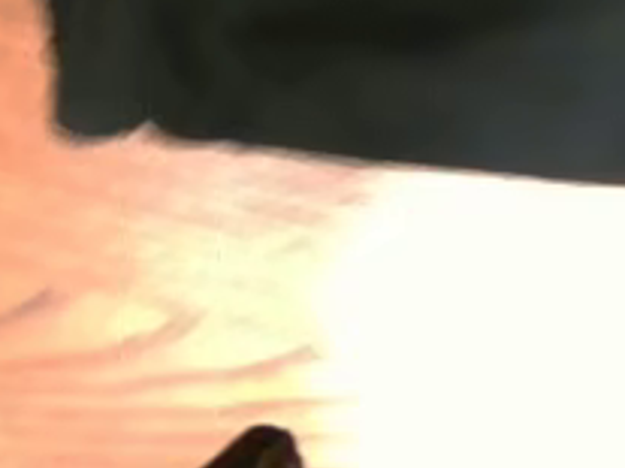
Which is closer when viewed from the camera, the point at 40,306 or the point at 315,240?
the point at 315,240

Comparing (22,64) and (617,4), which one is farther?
(22,64)

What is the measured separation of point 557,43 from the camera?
7.33 inches

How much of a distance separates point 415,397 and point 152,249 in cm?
7.2

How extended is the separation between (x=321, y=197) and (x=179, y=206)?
0.104 feet

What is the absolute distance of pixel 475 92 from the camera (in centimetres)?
19.5

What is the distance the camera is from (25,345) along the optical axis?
257 mm

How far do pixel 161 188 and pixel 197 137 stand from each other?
17 millimetres

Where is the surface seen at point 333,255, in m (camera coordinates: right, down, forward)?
(0.005, 0.004, 0.226)

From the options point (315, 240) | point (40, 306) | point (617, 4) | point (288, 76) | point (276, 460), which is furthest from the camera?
point (40, 306)

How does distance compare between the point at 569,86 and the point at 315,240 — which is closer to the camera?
the point at 569,86

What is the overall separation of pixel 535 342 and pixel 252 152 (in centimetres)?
8.0

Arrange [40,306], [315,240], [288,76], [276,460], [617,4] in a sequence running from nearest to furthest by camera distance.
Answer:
[276,460] < [617,4] < [288,76] < [315,240] < [40,306]

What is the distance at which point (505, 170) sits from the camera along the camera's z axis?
0.205 meters

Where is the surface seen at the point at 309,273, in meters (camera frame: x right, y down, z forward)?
(0.000, 0.009, 0.230)

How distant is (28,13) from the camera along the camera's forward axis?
205 mm

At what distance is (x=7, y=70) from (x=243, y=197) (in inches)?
2.12

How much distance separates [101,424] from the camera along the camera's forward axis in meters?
0.268

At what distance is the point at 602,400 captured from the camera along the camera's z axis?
0.778ft

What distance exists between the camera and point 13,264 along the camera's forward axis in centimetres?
24.3

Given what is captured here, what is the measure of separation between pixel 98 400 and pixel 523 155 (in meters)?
0.127

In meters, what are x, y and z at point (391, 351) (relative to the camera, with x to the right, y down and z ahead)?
(0.019, 0.028, 0.239)

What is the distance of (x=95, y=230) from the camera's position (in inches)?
9.19
